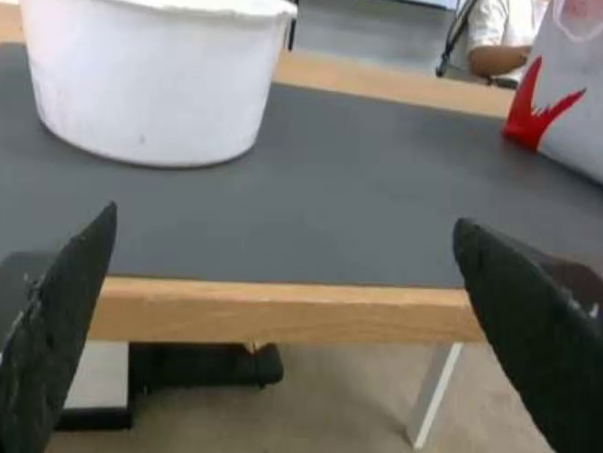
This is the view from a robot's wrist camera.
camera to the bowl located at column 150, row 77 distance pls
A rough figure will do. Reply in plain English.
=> Around 1 ft.
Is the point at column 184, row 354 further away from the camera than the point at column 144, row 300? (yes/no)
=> yes
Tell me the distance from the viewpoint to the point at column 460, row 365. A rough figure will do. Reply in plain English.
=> The camera is 5 ft from the point at column 460, row 365.
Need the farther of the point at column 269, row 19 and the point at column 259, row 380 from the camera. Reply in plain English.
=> The point at column 259, row 380, I'd say.
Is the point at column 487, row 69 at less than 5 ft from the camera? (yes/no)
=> no
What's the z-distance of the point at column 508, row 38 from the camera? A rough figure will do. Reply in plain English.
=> Maybe 7 ft.
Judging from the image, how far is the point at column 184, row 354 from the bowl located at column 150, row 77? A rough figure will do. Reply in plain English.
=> 3 ft
